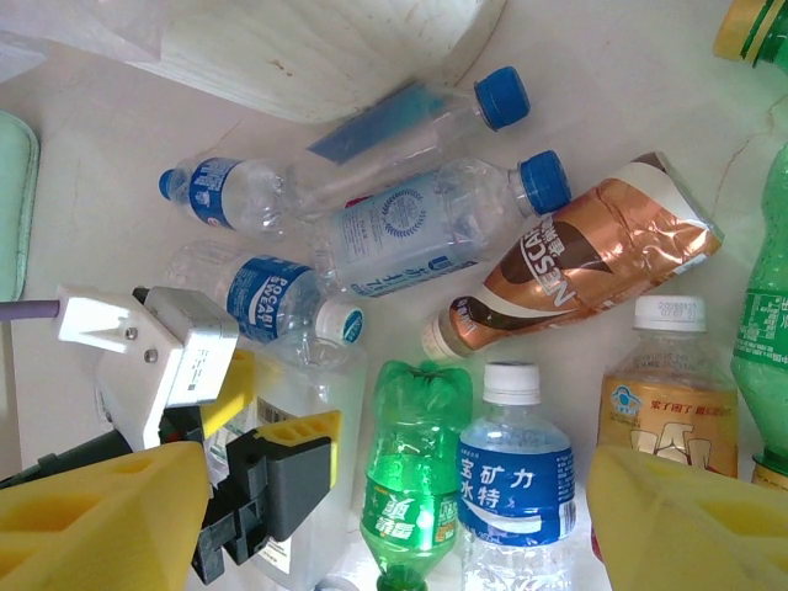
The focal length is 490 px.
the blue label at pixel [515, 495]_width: 5.7 cm.
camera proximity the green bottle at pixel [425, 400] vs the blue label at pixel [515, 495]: The blue label.
